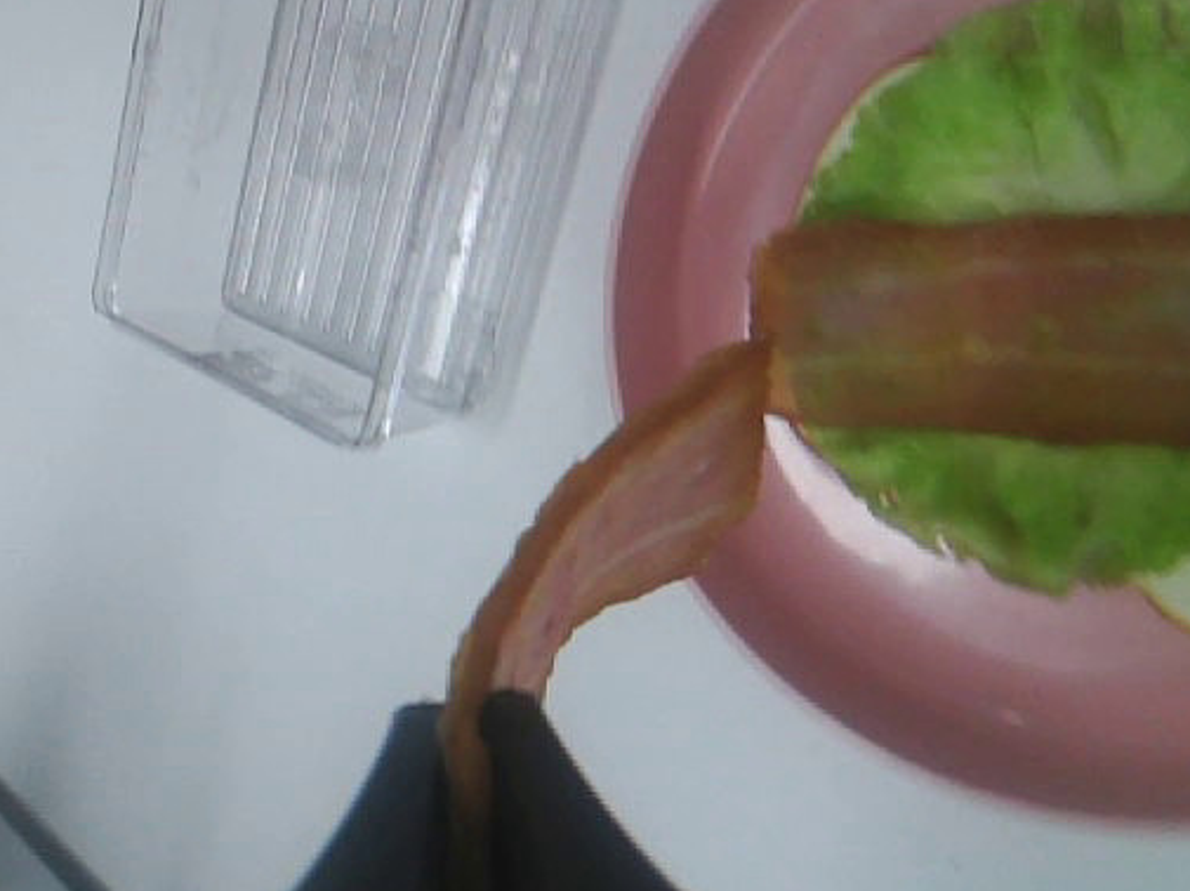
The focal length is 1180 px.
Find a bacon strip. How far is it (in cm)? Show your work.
Location: (1049, 331)
Endpoints: (975, 225), (975, 430)
Size in the image = 430 - 225 = 205 px
True size ~ 4.3 cm
Distance from the camera = focal length * true size / size in the image = 1180 * 4.3 / 205 = 24.8 cm
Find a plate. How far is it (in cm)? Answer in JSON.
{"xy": [1054, 703], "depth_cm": 26.1}
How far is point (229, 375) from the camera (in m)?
0.367
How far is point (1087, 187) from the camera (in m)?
0.238
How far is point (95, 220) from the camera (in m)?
0.480
